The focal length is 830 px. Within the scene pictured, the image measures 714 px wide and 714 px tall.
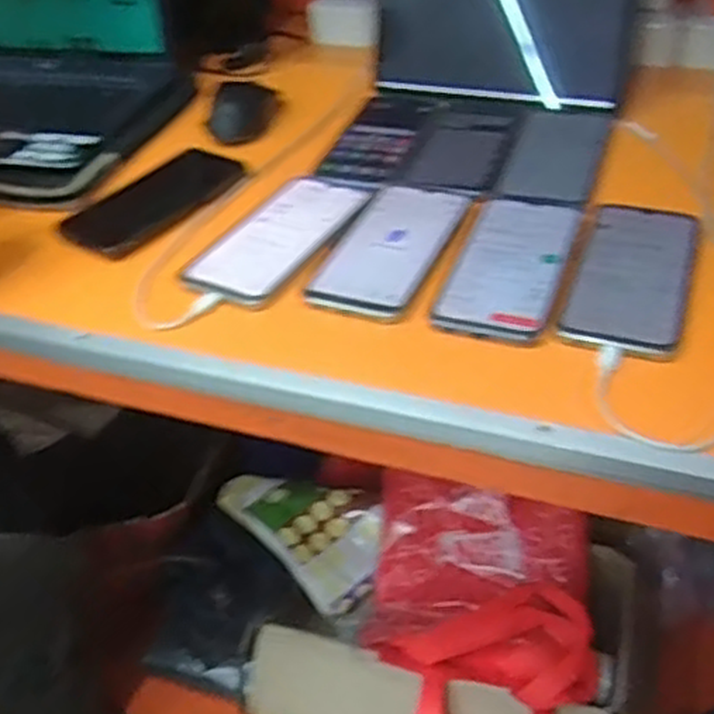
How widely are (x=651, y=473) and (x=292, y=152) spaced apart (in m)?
0.46

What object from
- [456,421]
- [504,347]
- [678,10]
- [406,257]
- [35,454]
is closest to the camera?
[456,421]

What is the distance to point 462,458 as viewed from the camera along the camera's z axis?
0.51 m

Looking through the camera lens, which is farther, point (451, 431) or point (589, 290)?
point (589, 290)

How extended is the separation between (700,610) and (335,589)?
481mm

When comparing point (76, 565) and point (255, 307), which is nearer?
point (255, 307)

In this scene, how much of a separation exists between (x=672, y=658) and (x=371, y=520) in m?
0.45

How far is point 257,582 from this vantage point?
3.374ft

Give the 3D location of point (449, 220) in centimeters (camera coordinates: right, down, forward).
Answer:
(7.4, -10.9, 65.7)

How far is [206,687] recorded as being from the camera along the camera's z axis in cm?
106.5

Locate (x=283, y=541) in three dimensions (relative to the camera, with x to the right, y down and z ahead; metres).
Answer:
(-0.094, 0.237, 1.062)

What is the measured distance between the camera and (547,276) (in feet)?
1.92

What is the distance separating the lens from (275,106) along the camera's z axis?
858 mm

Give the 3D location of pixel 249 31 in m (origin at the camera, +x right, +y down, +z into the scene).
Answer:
(-0.131, -0.399, 1.021)

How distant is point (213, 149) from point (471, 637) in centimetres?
58.3

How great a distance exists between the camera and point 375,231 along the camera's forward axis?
65.8 cm

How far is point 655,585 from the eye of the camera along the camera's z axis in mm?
1085

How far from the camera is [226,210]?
2.298ft

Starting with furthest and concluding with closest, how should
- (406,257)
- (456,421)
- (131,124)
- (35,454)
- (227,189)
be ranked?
(35,454), (131,124), (227,189), (406,257), (456,421)

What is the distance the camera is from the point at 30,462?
1.06 meters

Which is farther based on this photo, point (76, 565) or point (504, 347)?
point (76, 565)

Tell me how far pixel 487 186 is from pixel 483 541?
0.52 m

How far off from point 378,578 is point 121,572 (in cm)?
33.3
